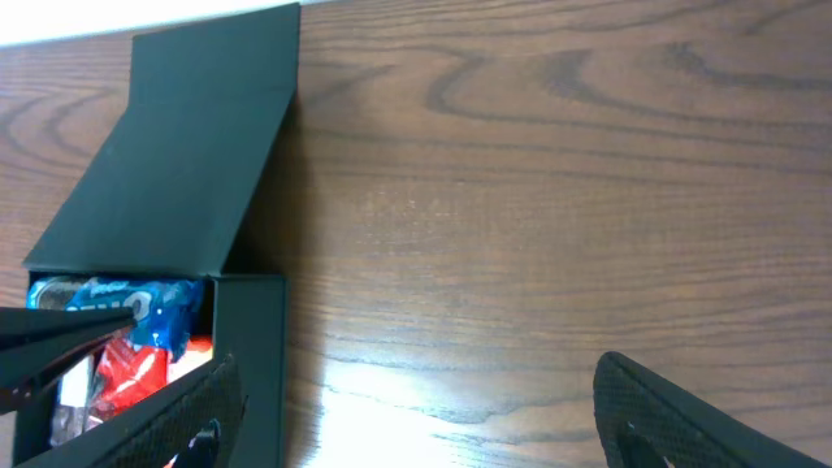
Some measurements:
Seen from the camera, the lid lies at a depth of 13 inches.
For the fingers to line up with the lid, the hand should shift 8 inches left.
